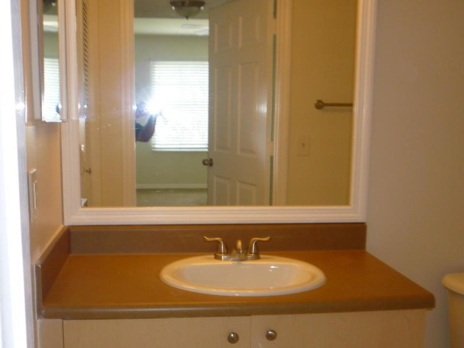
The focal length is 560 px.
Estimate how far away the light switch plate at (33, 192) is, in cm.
137.6
